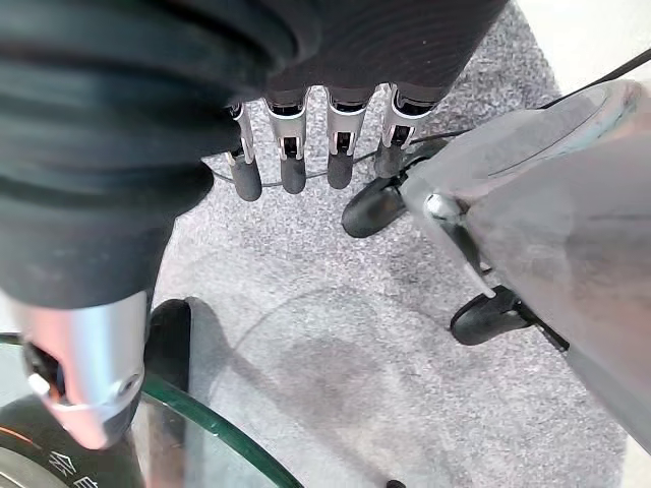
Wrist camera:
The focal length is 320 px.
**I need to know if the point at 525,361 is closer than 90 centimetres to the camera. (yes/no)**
yes

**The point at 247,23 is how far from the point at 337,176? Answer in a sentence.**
The straight-line distance between the point at 337,176 and the point at 247,23 is 12.5 centimetres.

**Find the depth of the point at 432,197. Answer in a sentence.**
The point at 432,197 is at a depth of 21.5 centimetres.

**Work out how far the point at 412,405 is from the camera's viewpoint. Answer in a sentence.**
In camera coordinates, the point at 412,405 has a depth of 63.5 centimetres.

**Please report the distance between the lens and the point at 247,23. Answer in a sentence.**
The point at 247,23 is at a depth of 4.6 centimetres.

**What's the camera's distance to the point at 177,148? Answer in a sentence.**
Looking through the camera, the point at 177,148 is about 4.8 centimetres away.

